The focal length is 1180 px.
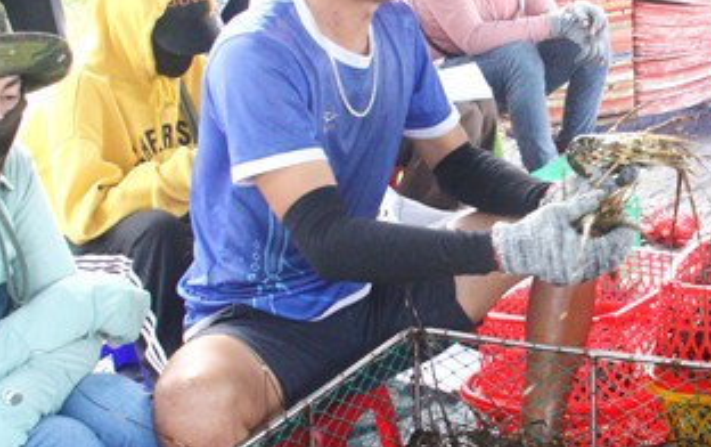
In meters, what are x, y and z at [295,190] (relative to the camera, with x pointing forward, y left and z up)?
(2.96, 0.14, 0.08)

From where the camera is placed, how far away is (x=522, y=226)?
2700 mm

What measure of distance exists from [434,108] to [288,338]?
34.8 inches

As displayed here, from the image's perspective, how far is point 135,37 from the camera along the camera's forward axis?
3.87m

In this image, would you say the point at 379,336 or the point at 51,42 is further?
the point at 379,336

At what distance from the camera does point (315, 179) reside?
2.97 meters

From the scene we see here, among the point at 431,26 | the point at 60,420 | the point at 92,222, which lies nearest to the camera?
the point at 60,420

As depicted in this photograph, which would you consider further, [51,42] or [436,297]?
[436,297]

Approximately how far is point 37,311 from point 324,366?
76cm

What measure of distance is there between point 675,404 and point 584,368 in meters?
0.25

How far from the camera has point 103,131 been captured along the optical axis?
3.91 m

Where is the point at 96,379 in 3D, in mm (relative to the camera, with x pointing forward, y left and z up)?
(2987, 628, -386)

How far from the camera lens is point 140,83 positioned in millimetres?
3992

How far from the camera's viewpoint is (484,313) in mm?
3442

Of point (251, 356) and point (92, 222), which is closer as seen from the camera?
point (251, 356)

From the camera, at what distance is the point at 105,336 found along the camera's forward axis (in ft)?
9.72

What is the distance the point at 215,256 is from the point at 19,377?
2.36 ft

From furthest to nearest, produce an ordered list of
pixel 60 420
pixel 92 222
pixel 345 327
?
pixel 92 222 > pixel 345 327 > pixel 60 420

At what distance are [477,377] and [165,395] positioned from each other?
3.28 feet

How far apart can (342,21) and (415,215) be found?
94cm

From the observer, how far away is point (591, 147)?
2.80 meters

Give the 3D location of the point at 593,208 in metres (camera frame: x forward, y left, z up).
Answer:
(2.69, -0.55, 0.04)

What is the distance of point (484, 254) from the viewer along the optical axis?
2784mm
